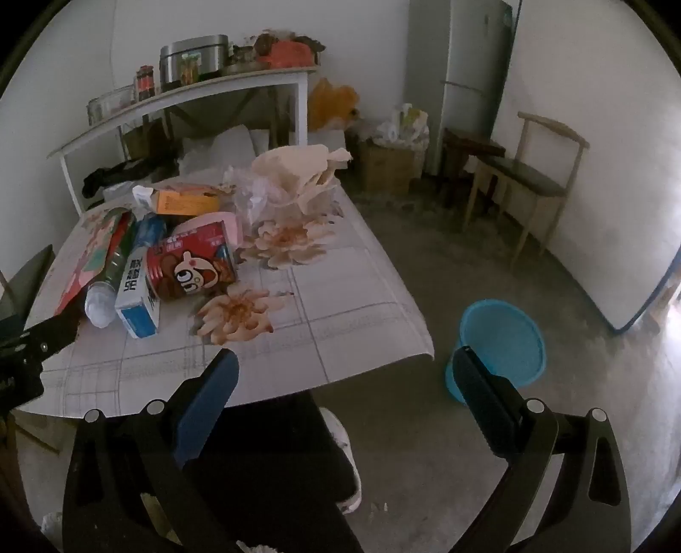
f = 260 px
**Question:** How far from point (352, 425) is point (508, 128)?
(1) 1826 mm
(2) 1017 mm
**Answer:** 1

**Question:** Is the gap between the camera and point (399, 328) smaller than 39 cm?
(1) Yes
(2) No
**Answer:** 1

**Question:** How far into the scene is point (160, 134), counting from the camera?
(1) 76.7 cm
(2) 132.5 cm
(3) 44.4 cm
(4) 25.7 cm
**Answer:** 2

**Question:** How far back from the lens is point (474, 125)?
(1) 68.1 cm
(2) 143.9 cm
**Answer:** 2

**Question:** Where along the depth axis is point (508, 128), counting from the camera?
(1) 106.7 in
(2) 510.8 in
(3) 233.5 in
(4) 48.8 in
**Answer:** 4

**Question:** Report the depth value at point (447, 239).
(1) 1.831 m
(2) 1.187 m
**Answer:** 2

